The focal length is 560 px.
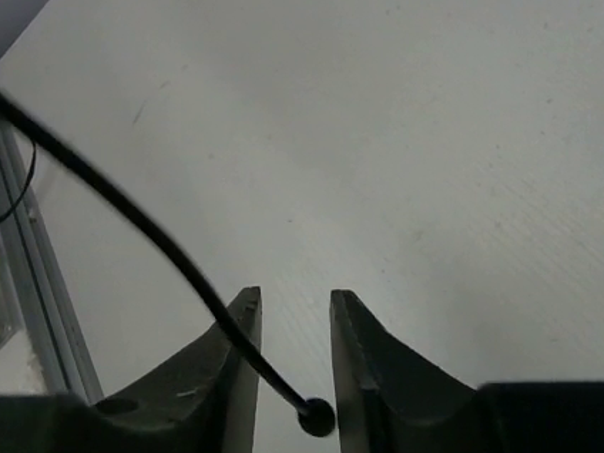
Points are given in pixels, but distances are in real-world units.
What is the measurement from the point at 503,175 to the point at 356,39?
13.3cm

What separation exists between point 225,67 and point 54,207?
179mm

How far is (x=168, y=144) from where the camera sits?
1.290 ft

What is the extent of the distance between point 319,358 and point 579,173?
146 mm

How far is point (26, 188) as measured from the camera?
0.458 metres

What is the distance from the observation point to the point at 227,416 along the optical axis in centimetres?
8.7

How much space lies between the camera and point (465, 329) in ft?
0.799

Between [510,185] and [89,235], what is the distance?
0.293 meters

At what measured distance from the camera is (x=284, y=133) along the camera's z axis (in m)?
0.339

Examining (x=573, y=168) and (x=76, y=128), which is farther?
(x=76, y=128)

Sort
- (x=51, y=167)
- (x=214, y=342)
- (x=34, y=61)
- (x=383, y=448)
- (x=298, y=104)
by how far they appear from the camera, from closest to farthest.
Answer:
1. (x=383, y=448)
2. (x=214, y=342)
3. (x=298, y=104)
4. (x=51, y=167)
5. (x=34, y=61)

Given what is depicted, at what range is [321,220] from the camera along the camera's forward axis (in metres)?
0.303

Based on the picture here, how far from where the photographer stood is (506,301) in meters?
0.239

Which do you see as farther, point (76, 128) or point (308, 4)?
point (76, 128)

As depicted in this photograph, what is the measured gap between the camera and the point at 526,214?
0.810 feet

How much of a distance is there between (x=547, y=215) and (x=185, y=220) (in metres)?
0.215

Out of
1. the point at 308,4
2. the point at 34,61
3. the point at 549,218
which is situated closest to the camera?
the point at 549,218

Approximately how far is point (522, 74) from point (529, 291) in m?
0.108

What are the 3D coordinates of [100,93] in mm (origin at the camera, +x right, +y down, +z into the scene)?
(-168, -111, 464)

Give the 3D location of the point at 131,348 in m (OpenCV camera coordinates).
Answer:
(-0.105, 0.075, 0.345)

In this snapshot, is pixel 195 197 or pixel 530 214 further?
pixel 195 197

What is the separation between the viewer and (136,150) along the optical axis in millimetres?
411

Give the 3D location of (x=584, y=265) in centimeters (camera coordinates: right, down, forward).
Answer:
(11.5, 1.6, 22.7)
